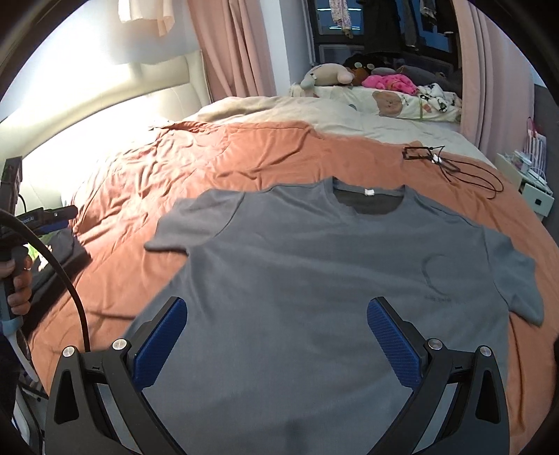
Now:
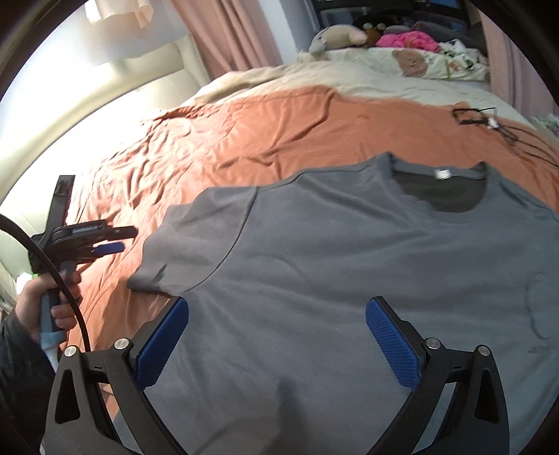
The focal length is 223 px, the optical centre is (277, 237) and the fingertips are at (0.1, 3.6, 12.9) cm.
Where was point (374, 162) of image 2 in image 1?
[322, 182]
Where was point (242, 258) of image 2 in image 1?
[232, 231]
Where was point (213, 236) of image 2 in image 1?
[212, 219]
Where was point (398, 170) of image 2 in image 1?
[338, 189]
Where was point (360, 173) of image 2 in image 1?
[312, 189]
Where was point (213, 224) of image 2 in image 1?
[213, 212]
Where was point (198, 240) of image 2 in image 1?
[201, 221]
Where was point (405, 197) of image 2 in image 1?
[338, 204]
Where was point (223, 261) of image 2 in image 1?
[219, 232]
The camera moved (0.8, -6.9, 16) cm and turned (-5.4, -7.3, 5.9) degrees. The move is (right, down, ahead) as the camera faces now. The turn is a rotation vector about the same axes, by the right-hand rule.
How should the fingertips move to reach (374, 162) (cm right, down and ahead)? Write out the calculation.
In image 1: (322, 182)
Lens distortion: too large to triangulate
Depth by eye ≈ 29.0 cm
Right of the camera ≈ 14.1 cm
Down from the camera ≈ -11.0 cm
From the fingertips = (right, down, depth) - fingertips = (14.1, -11.0, 29.0) - (0.1, 3.6, 12.9) = (14.0, -14.6, 16.1) cm
Between the fingers? no
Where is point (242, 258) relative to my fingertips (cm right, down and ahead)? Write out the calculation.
In image 1: (232, 231)
Lens distortion: small
With the camera's turn undone = (232, 231) rotated by (5.4, 7.3, -5.9) degrees = (259, 213)
Disparity in y = 213 - 258 = -45 px
Pixels from centre = 213 - 237 = -24 px
Depth = (focal length · move down - pixels from centre · move ahead) / disparity = (223 · (-6.9) - (-24) · 16) / (-45) = (-1538.7 - (-384)) / (-45) = -1154.7 / (-45) = 25.7 cm
Right of the camera ≈ -4.2 cm
Down from the camera ≈ 2.4 cm
From the fingertips = (right, down, depth) - fingertips = (-4.2, 2.4, 25.7) - (0.1, 3.6, 12.9) = (-4.3, -1.2, 12.8) cm
Between the fingers? no
